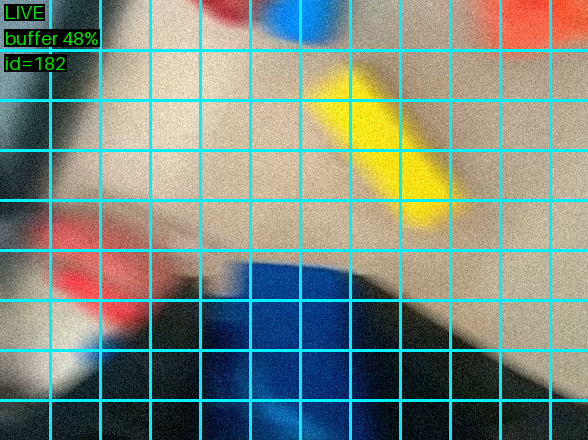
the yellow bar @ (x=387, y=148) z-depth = 0.251m
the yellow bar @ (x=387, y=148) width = 0.025m
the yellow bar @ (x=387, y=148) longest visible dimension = 0.077m
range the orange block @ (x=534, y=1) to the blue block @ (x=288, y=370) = 0.195m
